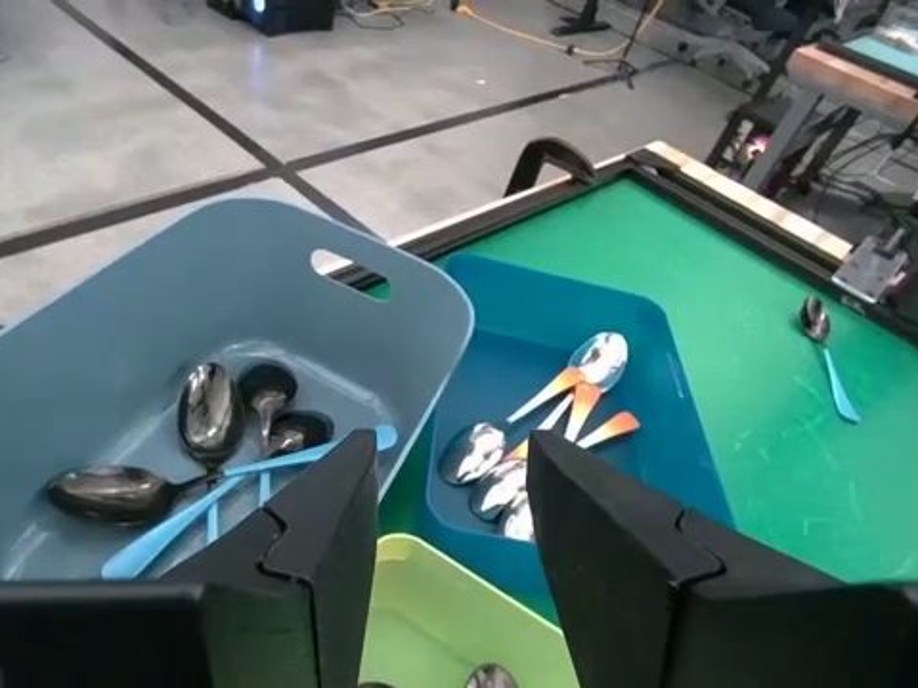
Two claims: the shiny spoon at [209, 404] is to the left of the silver spoon at [473, 455], or the shiny spoon at [209, 404] is to the right of the silver spoon at [473, 455], from the camera's view. Which direction appears in the true claim: right or left?
Answer: left
Is the shiny spoon at [209, 404]'s pixel column index in the image lower than the silver spoon at [473, 455]'s?
Answer: yes
